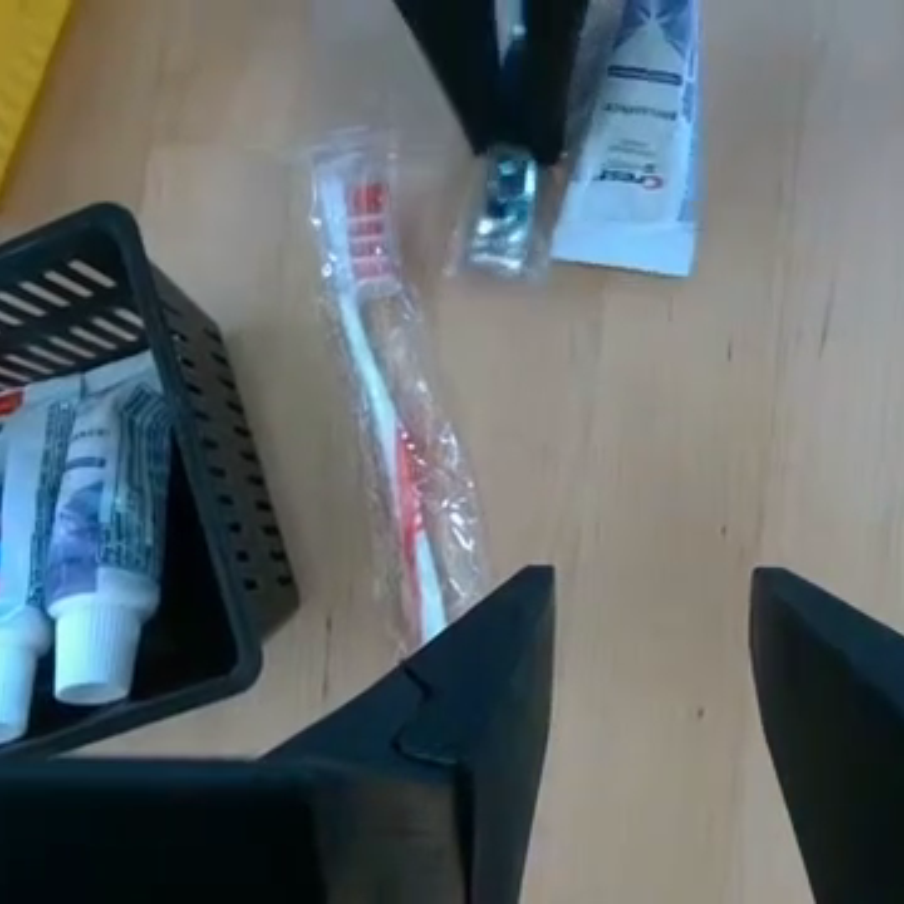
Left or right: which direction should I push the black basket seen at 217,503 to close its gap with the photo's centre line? right
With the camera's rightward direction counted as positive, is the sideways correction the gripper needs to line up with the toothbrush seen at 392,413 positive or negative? negative
